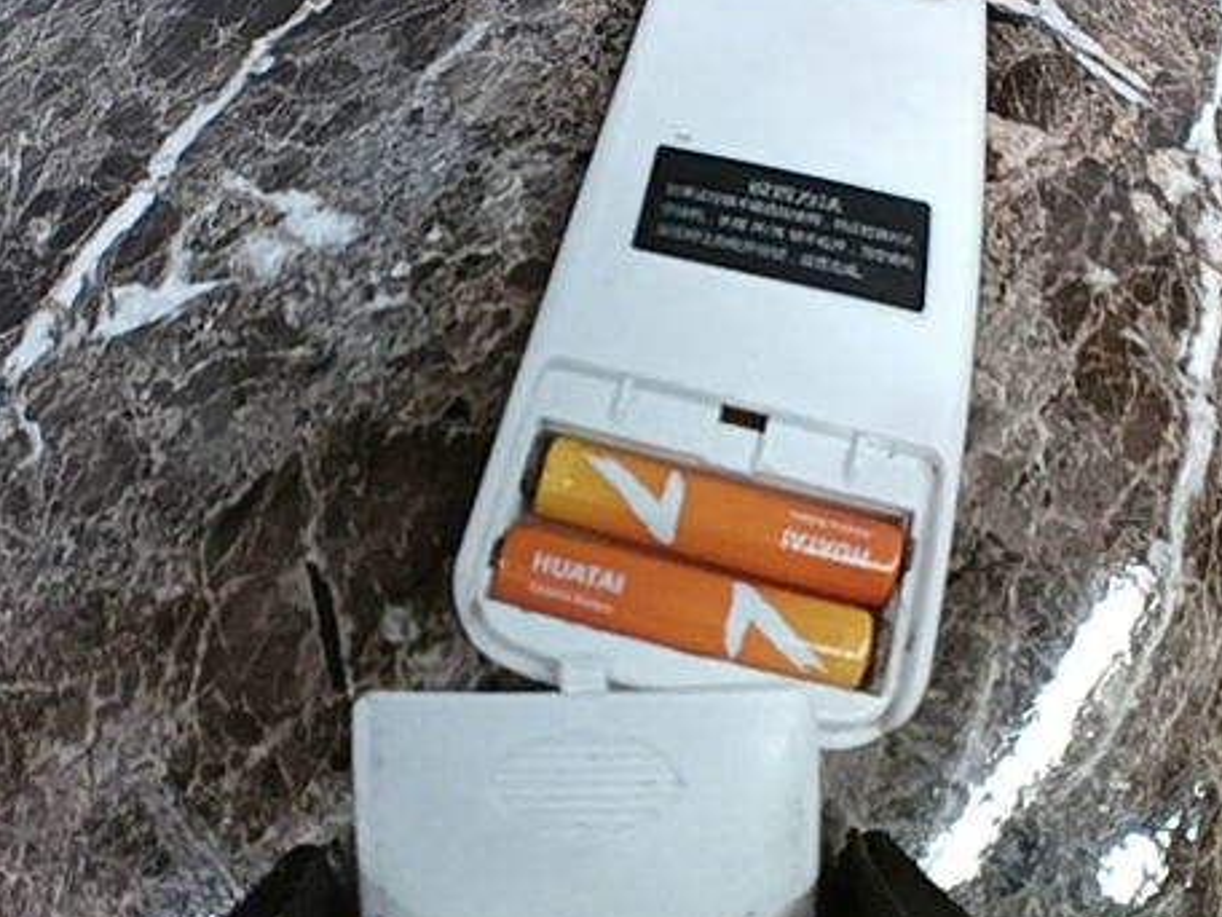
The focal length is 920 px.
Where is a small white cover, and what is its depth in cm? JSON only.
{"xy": [588, 832], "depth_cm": 8.7}
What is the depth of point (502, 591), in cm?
10.0
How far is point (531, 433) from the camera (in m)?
0.11
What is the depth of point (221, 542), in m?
0.12
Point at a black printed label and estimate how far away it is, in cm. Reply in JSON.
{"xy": [781, 229], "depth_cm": 11.2}
